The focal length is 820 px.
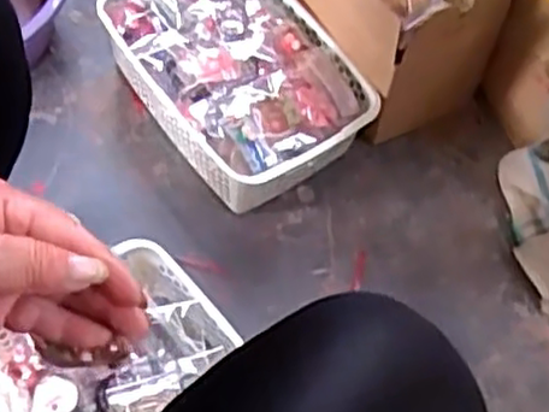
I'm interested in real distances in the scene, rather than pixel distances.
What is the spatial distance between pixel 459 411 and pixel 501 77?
21.96 inches

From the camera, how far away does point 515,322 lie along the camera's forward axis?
0.86 meters

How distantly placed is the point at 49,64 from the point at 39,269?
0.69 m

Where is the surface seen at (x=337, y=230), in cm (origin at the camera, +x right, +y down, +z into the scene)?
(6.7, 2.6, 91.7)

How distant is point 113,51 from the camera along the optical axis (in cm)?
98.5

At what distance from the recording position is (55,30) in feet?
3.21

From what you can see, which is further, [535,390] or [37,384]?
[535,390]

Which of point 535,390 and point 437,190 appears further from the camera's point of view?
point 437,190

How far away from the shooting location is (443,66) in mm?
852

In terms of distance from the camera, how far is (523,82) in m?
0.88

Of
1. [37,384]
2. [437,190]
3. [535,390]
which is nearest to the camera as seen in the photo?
[37,384]

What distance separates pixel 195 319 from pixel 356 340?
33.1 centimetres

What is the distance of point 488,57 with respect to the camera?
0.88 meters

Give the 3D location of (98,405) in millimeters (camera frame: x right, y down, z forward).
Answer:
(-146, 164, 683)

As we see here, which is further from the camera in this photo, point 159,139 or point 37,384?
point 159,139

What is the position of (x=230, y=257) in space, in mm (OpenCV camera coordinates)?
(-47, 53, 870)

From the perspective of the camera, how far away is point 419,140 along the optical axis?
966mm

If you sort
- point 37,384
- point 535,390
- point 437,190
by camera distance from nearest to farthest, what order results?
point 37,384
point 535,390
point 437,190

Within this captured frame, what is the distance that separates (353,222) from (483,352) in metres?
0.19

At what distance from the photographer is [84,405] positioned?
0.68 m

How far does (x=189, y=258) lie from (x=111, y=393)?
21.5 centimetres

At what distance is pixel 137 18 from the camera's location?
87.4 centimetres

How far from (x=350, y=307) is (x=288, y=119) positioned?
0.42 metres
